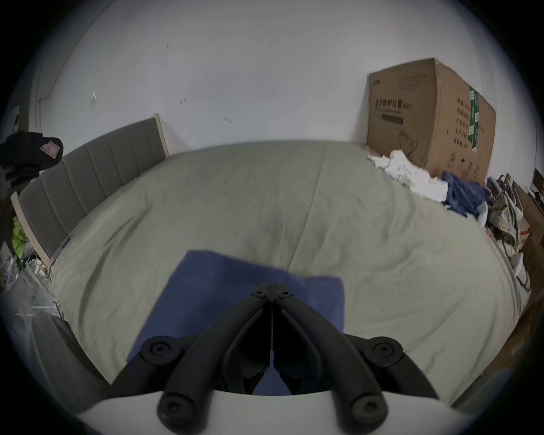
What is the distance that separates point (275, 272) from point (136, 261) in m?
0.271

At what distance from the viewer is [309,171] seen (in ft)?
1.622

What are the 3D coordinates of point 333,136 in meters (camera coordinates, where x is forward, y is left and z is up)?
(0.924, -0.405, 0.533)

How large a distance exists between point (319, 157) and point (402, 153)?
14.22 inches

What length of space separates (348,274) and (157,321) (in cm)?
26.7

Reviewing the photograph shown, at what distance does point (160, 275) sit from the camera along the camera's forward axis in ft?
0.702

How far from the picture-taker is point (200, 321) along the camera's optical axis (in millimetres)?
154

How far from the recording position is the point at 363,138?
88.9cm

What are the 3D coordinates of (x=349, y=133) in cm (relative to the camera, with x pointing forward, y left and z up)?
(88.9, -51.1, 55.9)

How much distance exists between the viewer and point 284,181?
17.41 inches

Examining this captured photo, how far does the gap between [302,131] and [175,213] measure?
35.79 inches

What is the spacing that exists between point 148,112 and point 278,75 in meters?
1.078

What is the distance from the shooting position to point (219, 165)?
24.50 inches

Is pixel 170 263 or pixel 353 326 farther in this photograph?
pixel 170 263

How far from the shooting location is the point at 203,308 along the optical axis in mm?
167

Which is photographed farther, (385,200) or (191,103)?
(191,103)

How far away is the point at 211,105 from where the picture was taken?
0.874m

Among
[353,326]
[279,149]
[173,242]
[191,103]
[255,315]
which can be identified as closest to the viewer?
[255,315]

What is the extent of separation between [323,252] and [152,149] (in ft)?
4.272

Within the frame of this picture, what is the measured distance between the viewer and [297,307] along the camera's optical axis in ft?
0.250

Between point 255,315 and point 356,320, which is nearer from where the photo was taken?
point 255,315

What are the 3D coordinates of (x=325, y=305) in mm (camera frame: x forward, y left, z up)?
(167, -64, -104)

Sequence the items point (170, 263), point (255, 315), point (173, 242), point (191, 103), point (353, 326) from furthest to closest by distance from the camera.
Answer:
point (191, 103) → point (173, 242) → point (170, 263) → point (353, 326) → point (255, 315)
